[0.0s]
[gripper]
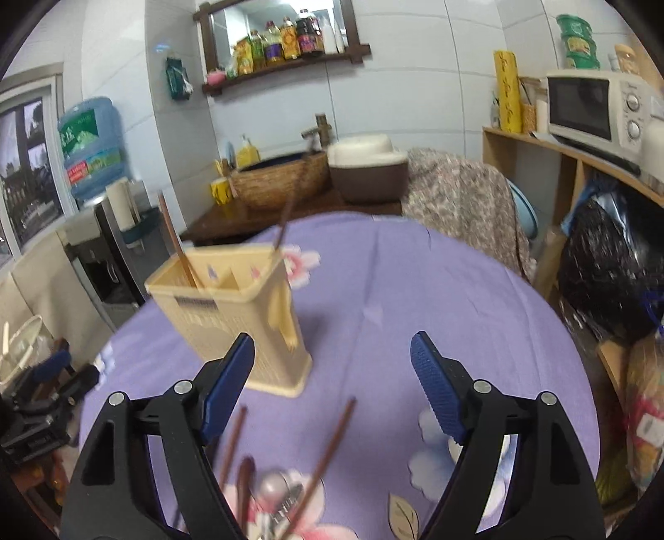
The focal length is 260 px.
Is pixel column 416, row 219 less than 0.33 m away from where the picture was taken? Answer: No
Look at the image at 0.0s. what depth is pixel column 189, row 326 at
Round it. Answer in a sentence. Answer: The camera sees pixel column 189, row 326 at a depth of 0.22 m.
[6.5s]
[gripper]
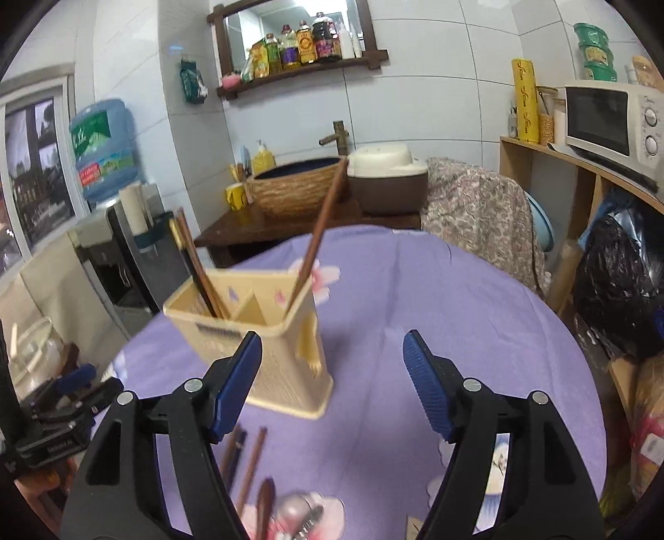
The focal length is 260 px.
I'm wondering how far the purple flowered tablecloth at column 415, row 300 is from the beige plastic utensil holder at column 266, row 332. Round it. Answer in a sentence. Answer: Between the beige plastic utensil holder at column 266, row 332 and the purple flowered tablecloth at column 415, row 300, the distance is 0.28 m.
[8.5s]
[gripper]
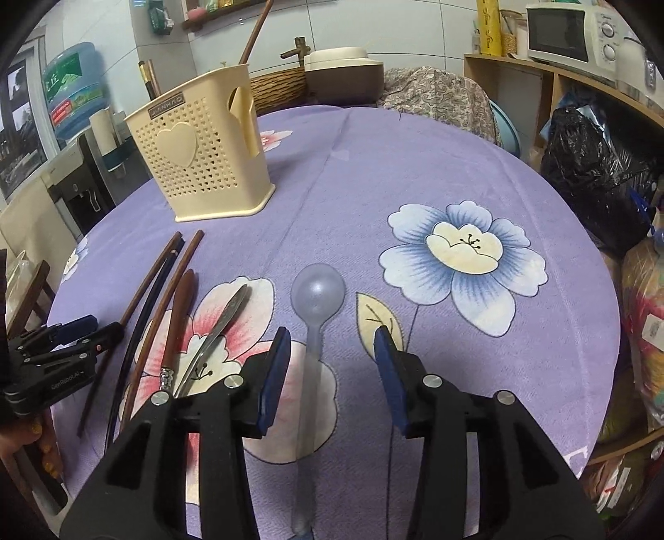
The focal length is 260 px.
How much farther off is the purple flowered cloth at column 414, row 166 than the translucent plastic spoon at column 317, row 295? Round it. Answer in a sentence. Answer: How much farther the purple flowered cloth at column 414, row 166 is than the translucent plastic spoon at column 317, row 295 from the camera: 0.11 m.
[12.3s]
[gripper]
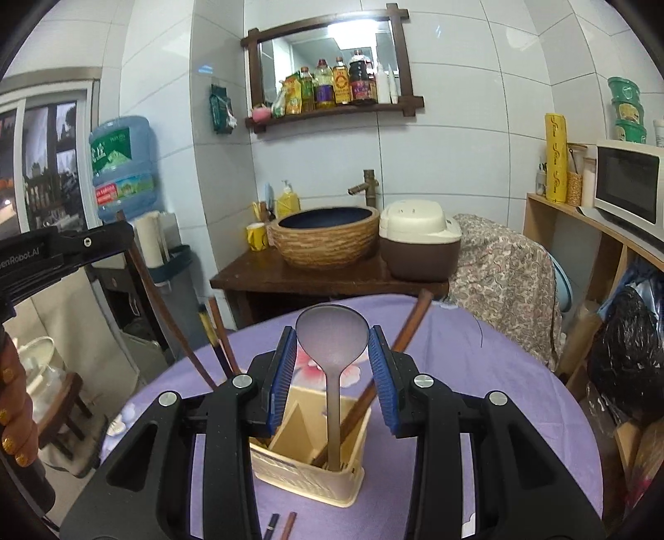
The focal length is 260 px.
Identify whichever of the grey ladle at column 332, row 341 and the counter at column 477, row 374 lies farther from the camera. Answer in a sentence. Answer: When the grey ladle at column 332, row 341 and the counter at column 477, row 374 are compared by camera distance, the farther is the counter.
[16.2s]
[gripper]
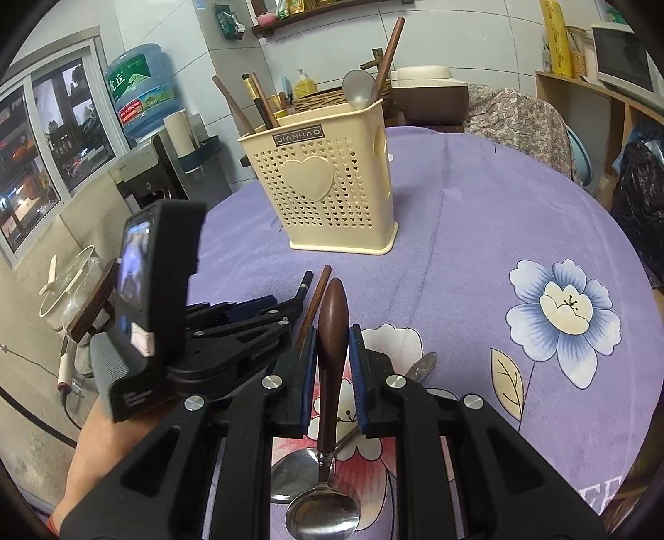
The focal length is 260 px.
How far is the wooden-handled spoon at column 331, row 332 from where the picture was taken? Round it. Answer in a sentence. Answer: Relative to the camera, the wooden-handled spoon at column 331, row 332 sits at a depth of 0.12 m.
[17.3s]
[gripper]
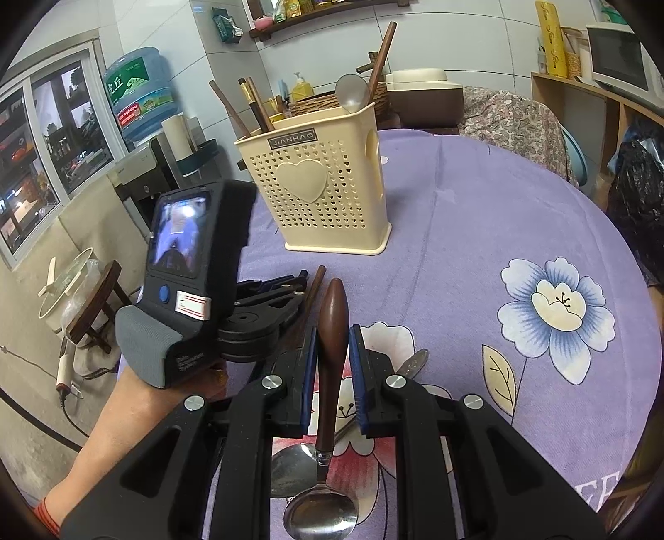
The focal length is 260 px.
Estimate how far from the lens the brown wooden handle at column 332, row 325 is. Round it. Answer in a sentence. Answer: The distance between the lens and the brown wooden handle at column 332, row 325 is 0.12 m.
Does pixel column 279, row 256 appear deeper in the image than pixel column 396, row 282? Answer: Yes
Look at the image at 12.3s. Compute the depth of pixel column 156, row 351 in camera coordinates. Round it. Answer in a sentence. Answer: Pixel column 156, row 351 has a depth from the camera of 0.76 m.
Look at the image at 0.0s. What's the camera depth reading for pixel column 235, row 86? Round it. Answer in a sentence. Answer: The z-distance from the camera to pixel column 235, row 86 is 0.90 m.
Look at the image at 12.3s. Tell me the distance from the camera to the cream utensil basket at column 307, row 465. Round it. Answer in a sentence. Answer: The distance between the lens and the cream utensil basket at column 307, row 465 is 0.14 m.
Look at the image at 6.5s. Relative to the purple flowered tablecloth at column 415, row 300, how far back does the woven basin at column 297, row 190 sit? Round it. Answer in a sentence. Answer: The woven basin at column 297, row 190 sits deeper in the scene than the purple flowered tablecloth at column 415, row 300, by 0.35 m.
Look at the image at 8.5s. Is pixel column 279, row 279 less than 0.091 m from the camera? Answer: No
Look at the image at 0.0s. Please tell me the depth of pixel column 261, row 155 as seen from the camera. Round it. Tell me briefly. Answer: Pixel column 261, row 155 is at a depth of 1.09 m.
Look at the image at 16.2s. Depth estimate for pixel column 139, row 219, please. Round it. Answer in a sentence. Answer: Pixel column 139, row 219 has a depth from the camera of 0.11 m.
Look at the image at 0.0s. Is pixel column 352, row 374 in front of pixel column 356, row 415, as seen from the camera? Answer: No
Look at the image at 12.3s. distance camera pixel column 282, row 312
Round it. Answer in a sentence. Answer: The camera sees pixel column 282, row 312 at a depth of 1.08 m.
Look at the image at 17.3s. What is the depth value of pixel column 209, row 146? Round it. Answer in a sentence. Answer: From where the picture was taken, pixel column 209, row 146 is about 0.80 m away.
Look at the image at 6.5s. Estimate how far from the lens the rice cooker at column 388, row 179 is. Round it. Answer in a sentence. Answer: The camera's distance to the rice cooker at column 388, row 179 comes out to 0.62 m.
